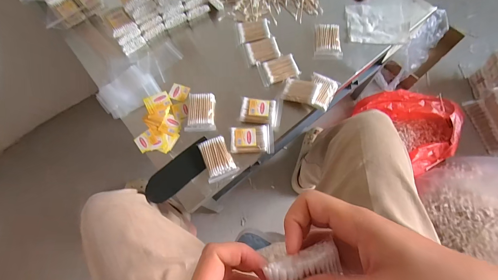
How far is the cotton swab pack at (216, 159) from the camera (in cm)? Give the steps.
Edges: (207, 139), (224, 178)
Real size: about 8.8 cm
Apparent size = sqrt((224 - 207)^2 + (178 - 139)^2) = 43 px
Focal length: about 260 px
Depth = focal length * real size / apparent size = 260 * 8.8 / 43 = 53.2 cm
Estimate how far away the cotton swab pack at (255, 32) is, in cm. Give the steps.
Edges: (238, 34), (269, 28)
Real size: about 7.7 cm
Apparent size = sqrt((269 - 238)^2 + (34 - 28)^2) = 32 px
Depth = focal length * real size / apparent size = 260 * 7.7 / 32 = 62.6 cm
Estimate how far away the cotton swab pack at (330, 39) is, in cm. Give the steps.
Edges: (328, 24), (328, 58)
Real size: about 8.3 cm
Apparent size = 58 - 24 = 34 px
Depth = focal length * real size / apparent size = 260 * 8.3 / 34 = 63.5 cm
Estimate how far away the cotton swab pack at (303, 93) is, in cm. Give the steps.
Edges: (284, 87), (318, 94)
Real size: about 7.7 cm
Apparent size = sqrt((318 - 284)^2 + (94 - 87)^2) = 35 px
Depth = focal length * real size / apparent size = 260 * 7.7 / 35 = 57.2 cm
